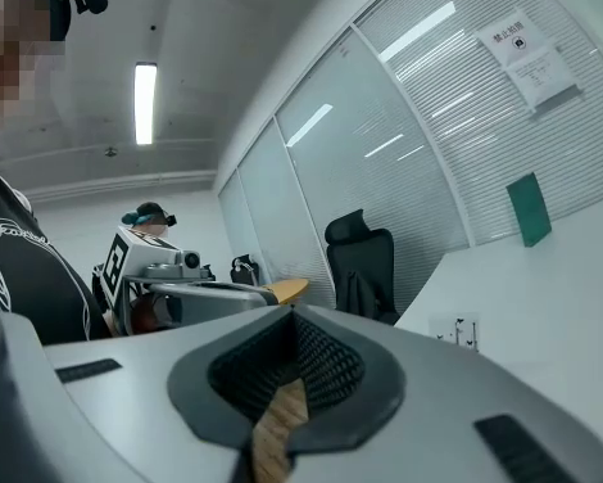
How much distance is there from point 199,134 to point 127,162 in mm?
1374

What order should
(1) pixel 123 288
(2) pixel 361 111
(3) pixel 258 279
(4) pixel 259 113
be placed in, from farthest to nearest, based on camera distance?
(3) pixel 258 279 > (4) pixel 259 113 > (2) pixel 361 111 > (1) pixel 123 288

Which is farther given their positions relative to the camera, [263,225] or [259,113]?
[263,225]

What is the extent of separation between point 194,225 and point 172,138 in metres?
1.585

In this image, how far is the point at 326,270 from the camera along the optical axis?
172.3cm

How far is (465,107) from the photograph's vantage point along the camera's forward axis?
674 mm

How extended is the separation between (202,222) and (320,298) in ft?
8.445

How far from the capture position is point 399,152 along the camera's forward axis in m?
1.015

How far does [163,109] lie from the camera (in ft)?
6.741

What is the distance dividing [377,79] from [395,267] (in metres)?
1.245

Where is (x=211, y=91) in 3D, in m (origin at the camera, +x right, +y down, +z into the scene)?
(-1.300, -2.100, 2.114)

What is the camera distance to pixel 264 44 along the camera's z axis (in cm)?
150.0

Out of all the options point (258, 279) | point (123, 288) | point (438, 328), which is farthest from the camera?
point (258, 279)

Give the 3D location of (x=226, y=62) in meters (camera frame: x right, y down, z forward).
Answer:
(-0.961, -2.250, 1.749)

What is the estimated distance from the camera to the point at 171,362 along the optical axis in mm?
54

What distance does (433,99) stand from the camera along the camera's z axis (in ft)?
2.536

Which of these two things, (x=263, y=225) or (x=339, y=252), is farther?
(x=263, y=225)

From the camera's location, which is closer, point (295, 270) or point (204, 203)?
point (295, 270)

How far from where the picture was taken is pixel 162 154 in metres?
2.789

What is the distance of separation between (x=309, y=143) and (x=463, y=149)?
3.719 ft

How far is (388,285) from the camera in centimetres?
99.3

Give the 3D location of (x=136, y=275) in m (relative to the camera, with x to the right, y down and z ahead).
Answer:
(-0.151, 0.036, 0.148)

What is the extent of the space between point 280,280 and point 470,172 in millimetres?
2109
